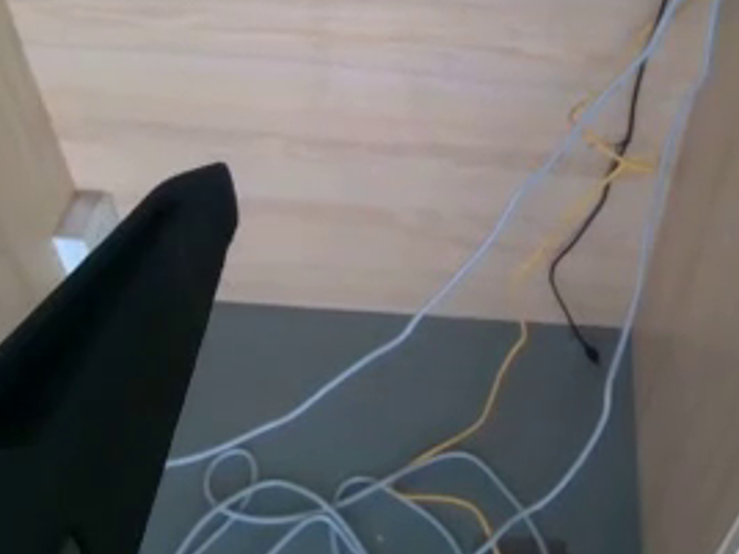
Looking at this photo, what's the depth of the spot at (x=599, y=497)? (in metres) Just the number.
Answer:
1.102
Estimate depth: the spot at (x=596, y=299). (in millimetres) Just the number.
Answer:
1194
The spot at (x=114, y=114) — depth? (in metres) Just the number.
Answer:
1.098
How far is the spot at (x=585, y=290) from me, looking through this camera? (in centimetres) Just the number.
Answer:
118.3
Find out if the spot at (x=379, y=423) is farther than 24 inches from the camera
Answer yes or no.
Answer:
yes
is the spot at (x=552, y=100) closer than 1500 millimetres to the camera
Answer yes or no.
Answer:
yes
